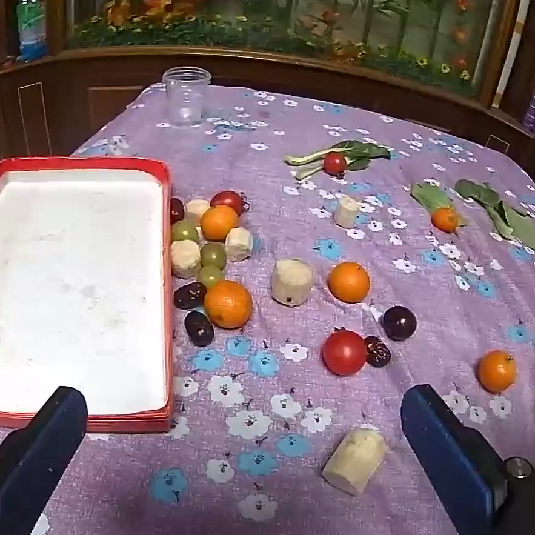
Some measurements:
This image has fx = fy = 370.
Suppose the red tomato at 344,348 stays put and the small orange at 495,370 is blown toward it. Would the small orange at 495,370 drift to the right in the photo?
no
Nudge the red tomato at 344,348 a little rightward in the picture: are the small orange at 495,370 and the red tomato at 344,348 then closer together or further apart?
closer together
